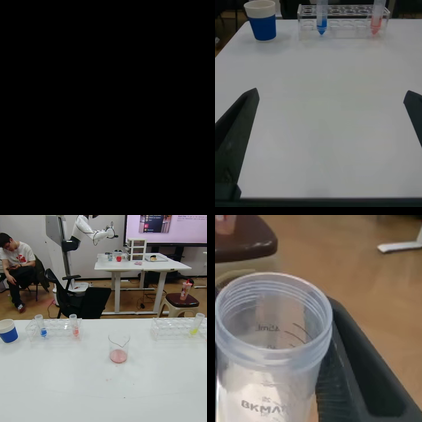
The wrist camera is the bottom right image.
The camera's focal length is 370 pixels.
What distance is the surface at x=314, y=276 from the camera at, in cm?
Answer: around 187.6cm
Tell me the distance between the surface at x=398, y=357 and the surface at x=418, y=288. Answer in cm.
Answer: around 56.1cm
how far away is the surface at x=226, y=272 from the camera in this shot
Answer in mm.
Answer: around 1026mm
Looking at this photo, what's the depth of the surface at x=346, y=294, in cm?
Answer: around 181.5cm
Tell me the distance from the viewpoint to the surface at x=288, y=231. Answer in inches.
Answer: around 86.2in
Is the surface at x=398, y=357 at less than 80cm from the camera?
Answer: no
